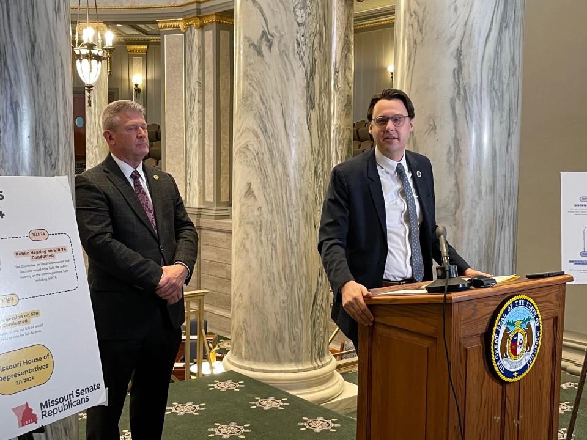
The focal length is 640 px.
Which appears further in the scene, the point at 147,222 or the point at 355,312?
the point at 147,222

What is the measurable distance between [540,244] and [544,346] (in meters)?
3.34

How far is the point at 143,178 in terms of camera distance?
312 centimetres

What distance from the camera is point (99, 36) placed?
8648 mm

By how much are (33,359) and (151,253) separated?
137 centimetres

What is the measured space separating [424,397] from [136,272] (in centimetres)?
137

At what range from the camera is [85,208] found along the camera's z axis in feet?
9.45

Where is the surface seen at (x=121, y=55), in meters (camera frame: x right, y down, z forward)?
(-4.56, -4.38, 17.05)

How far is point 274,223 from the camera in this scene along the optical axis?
445 centimetres

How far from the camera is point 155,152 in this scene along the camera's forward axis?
16453 millimetres

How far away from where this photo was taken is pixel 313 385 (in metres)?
4.59

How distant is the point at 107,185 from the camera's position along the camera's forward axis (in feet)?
9.63

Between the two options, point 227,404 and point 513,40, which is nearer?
point 513,40

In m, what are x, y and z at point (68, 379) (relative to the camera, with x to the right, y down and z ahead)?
(-0.62, 0.44, 1.75)

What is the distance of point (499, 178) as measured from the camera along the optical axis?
11.5 feet

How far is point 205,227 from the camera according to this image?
38.7 feet

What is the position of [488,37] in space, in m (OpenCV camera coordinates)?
(1.04, -0.97, 3.42)

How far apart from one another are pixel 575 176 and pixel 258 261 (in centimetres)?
220

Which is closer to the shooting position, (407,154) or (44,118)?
(44,118)

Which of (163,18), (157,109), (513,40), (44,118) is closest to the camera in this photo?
(44,118)

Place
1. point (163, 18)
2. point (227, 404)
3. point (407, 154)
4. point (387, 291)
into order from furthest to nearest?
point (163, 18) → point (227, 404) → point (407, 154) → point (387, 291)

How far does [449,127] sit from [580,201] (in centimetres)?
77

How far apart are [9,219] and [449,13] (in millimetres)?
2584
